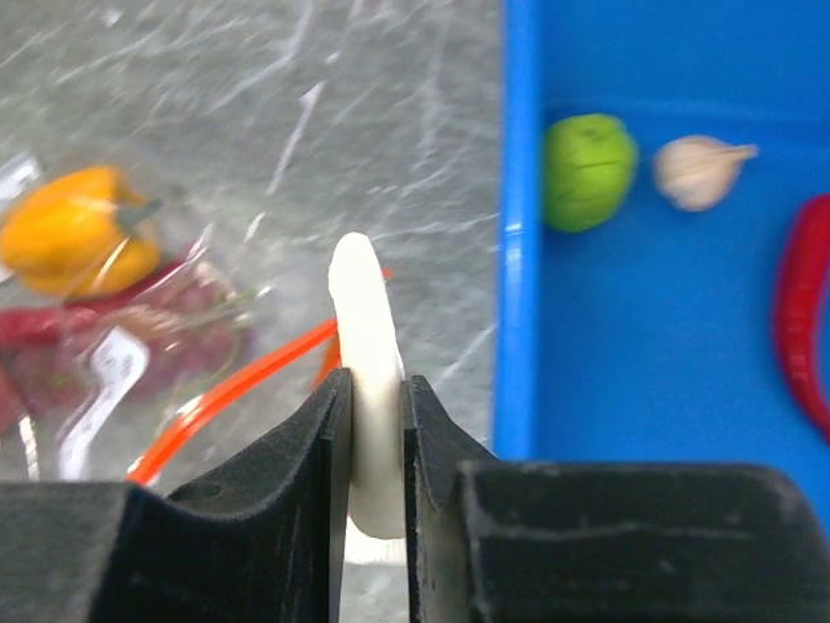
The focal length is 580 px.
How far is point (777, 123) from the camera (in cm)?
40.5
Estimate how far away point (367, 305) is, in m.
0.151
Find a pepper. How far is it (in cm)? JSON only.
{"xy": [812, 253], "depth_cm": 35.5}
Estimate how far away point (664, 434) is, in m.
0.352
